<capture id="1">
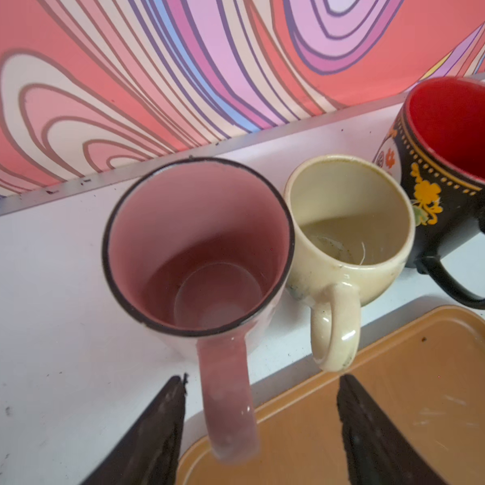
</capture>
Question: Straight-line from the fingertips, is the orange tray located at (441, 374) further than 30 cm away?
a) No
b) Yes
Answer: a

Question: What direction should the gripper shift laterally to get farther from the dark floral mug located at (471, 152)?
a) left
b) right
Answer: a

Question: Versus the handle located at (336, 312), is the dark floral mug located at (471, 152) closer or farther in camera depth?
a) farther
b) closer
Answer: a

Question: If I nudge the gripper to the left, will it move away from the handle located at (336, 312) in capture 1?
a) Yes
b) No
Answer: a

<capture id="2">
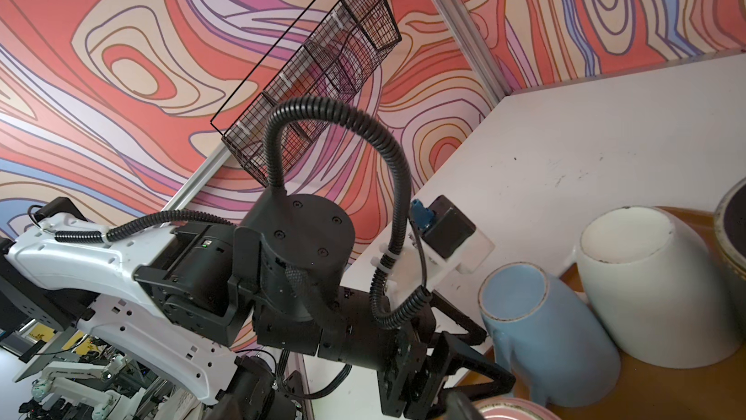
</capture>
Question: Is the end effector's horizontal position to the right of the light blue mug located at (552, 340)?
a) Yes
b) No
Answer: b

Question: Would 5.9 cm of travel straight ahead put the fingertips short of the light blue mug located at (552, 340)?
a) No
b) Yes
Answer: b

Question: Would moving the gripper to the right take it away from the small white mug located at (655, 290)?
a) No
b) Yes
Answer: a

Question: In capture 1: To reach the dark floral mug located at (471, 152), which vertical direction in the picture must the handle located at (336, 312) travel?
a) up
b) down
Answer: a

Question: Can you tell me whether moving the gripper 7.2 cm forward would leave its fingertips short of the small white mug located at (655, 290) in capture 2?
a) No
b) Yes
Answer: b

